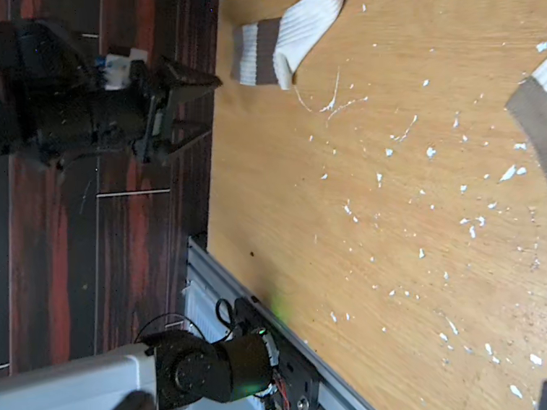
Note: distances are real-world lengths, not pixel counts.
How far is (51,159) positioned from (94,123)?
0.162 feet

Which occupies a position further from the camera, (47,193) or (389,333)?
(47,193)

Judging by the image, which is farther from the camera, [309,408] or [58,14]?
[58,14]

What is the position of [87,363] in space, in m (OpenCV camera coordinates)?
(-0.174, 0.137, 0.516)

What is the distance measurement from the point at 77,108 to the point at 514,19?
404mm

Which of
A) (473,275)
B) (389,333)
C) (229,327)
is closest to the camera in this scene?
(473,275)

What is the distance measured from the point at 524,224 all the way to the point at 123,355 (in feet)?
1.318

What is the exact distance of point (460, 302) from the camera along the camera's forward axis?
1.181 ft

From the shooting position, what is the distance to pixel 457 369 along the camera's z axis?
0.369 m

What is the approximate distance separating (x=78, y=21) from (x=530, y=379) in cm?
69.1

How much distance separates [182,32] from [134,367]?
475 mm

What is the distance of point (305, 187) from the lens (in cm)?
53.7

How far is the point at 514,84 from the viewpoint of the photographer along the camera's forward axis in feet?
0.987

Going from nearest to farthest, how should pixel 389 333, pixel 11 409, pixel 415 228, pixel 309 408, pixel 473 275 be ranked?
1. pixel 473 275
2. pixel 415 228
3. pixel 389 333
4. pixel 11 409
5. pixel 309 408

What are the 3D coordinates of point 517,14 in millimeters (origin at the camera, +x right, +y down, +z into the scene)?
(163, -118, 292)

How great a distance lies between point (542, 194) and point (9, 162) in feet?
2.262

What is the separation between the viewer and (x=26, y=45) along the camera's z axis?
1.602 ft

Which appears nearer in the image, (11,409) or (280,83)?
(11,409)

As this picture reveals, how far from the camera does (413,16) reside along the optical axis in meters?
0.372

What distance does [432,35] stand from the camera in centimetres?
35.7

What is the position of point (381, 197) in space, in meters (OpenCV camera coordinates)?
(0.099, -0.008, 0.427)

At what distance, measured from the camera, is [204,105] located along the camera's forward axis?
31.41 inches

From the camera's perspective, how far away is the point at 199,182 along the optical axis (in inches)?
33.59
